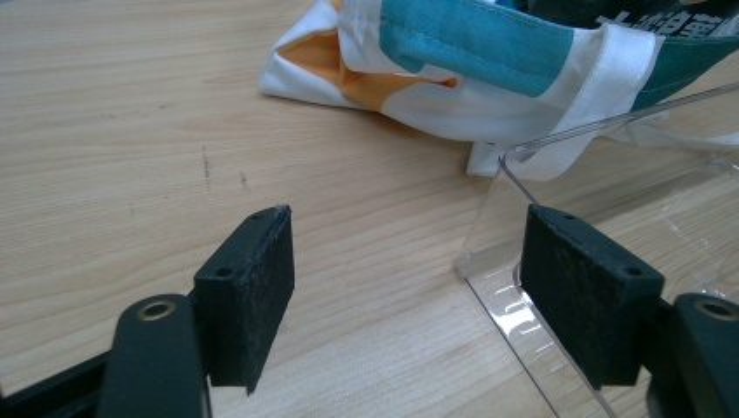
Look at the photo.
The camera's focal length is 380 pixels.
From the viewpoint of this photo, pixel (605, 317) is 7.1 cm away.
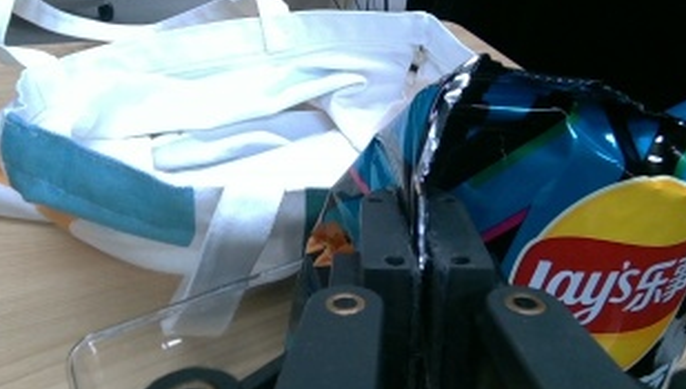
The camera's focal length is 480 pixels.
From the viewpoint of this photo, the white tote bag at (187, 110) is 36.9 cm away.
